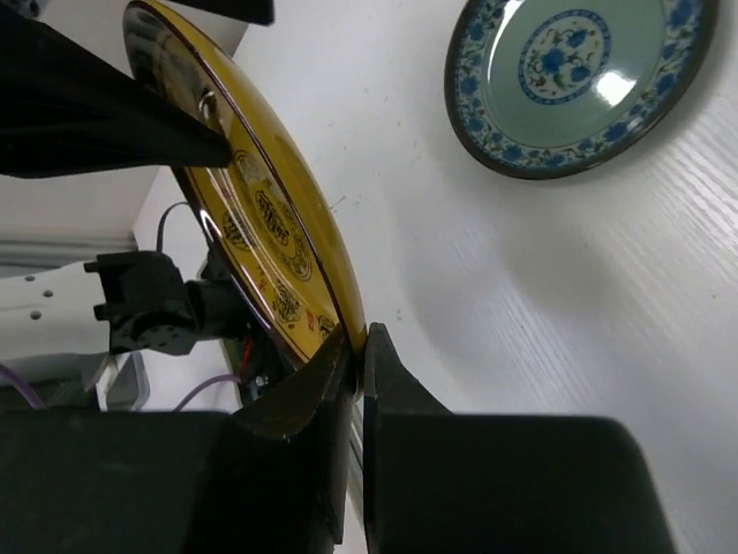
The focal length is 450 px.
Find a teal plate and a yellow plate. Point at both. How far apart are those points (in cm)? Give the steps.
Teal plate: pixel (557, 83), depth ≈ 26.2 cm
Yellow plate: pixel (260, 207), depth ≈ 17.9 cm
Difference across the image ≈ 17.3 cm
Depth difference = 26.2 - 17.9 = 8.3 cm
Straight-line distance = sqrt(difference across the image^2 + depth difference^2) = sqrt(17.3^2 + 8.3^2) = 19.2 cm
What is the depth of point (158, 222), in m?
0.67
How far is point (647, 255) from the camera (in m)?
0.23
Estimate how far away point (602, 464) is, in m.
0.03
